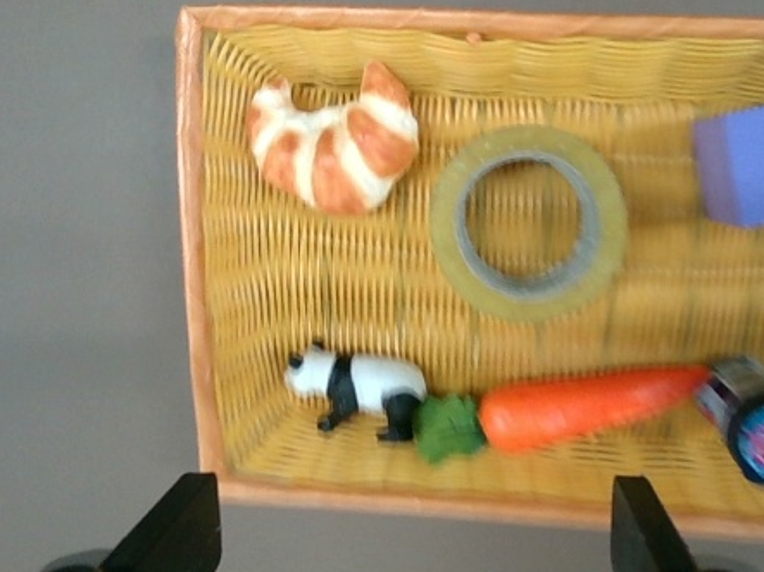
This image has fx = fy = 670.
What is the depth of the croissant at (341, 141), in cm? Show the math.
Physical size ≈ 9.6 cm
Edges: (256, 158), (417, 127)
Apparent size = √((417 - 256)² + (158 - 127)²) = 164 px
Depth = focal length × physical size / apparent size = 670 × 9.6 / 164 = 39.2 cm
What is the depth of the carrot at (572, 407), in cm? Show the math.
Physical size ≈ 13.6 cm
Edges: (479, 423), (697, 387)
Apparent size = √((697 - 479)² + (423 - 387)²) = 221 px
Depth = focal length × physical size / apparent size = 670 × 13.6 / 221 = 41.2 cm
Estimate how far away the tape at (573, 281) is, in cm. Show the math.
Physical size ≈ 10.9 cm
Edges: (434, 253), (619, 192)
Apparent size = √((619 - 434)² + (253 - 192)²) = 195 px
Depth = focal length × physical size / apparent size = 670 × 10.9 / 195 = 37.5 cm
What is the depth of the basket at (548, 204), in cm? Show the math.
Physical size ≈ 28.3 cm
Edges: (535, 522), (556, 14)
Apparent size = √((556 - 535)² + (522 - 14)²) = 508 px
Depth = focal length × physical size / apparent size = 670 × 28.3 / 508 = 37.3 cm
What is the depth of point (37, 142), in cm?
44.0
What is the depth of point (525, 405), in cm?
41.2
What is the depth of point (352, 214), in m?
0.40
